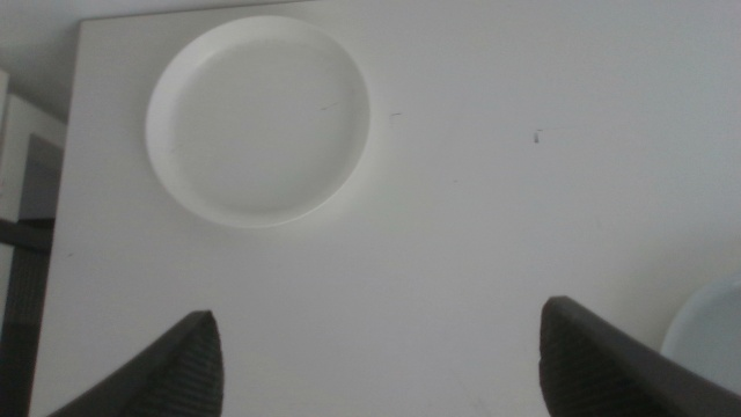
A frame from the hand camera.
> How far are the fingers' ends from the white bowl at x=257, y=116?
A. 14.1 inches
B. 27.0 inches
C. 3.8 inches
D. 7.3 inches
A.
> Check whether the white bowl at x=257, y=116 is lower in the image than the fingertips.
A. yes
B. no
B.
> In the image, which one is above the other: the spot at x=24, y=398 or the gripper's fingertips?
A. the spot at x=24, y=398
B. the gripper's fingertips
B.
